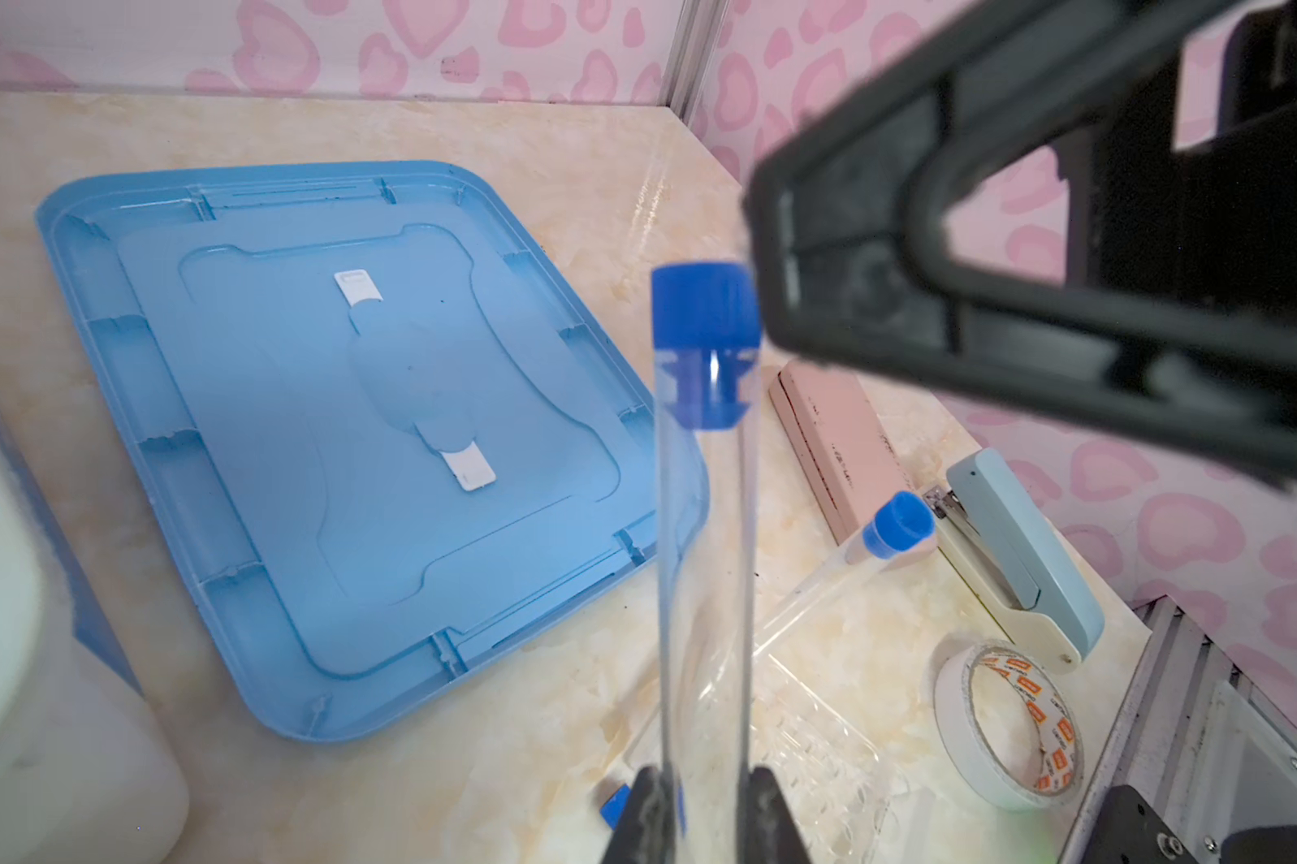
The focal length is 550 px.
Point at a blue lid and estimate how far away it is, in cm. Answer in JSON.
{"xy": [378, 400], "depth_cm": 30.3}
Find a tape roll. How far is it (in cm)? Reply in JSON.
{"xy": [984, 773], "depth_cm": 31.0}
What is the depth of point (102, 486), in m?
0.24
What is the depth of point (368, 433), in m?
0.29
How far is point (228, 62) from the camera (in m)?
0.41
